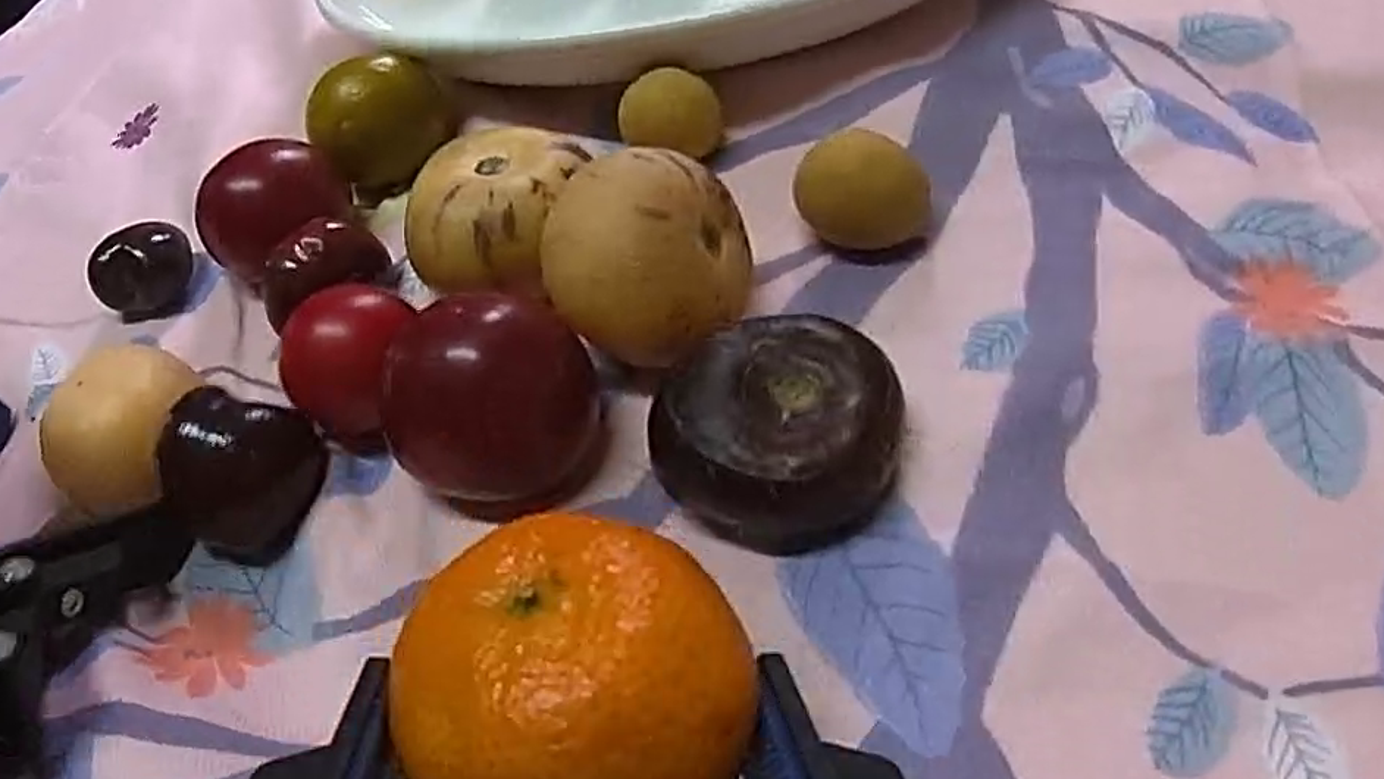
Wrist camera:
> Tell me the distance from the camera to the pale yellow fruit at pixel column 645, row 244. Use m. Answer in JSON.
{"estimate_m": 0.156}
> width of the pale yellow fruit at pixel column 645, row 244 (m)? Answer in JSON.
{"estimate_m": 0.039}
